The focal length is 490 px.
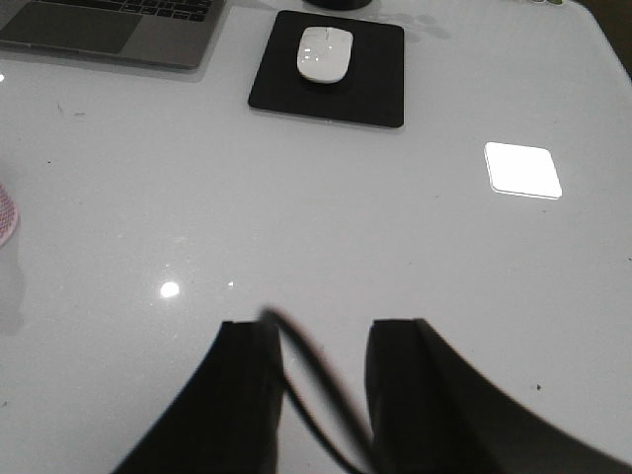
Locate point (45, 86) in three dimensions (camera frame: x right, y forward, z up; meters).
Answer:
(-0.271, 0.499, 0.142)

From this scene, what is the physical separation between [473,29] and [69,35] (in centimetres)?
49.7

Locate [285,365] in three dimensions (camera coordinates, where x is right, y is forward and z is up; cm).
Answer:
(-1.8, 33.0, -9.5)

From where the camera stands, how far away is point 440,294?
378 millimetres

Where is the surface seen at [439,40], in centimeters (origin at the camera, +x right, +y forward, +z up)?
(16.2, 62.4, 23.6)

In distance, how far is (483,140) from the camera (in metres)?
0.505

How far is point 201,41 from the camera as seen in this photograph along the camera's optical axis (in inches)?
22.05

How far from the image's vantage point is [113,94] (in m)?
0.500

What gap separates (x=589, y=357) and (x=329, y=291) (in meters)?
0.193

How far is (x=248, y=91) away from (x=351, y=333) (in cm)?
29.7

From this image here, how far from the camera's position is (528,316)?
0.373m

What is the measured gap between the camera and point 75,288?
1.165 ft

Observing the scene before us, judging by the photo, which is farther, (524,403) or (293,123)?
(293,123)

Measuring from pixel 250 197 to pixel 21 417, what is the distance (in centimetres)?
22.7

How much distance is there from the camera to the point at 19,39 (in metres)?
0.533

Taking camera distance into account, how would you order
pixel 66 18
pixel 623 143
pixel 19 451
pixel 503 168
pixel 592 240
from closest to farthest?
pixel 19 451 < pixel 592 240 < pixel 503 168 < pixel 623 143 < pixel 66 18

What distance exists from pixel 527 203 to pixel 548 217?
21 millimetres

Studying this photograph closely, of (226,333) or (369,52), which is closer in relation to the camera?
(226,333)

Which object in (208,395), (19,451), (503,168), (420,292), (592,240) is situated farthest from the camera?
(503,168)

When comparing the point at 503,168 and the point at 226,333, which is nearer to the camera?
the point at 226,333

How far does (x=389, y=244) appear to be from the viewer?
40.6 cm

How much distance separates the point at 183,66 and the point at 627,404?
19.74 inches

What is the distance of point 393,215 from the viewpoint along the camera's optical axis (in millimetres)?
427
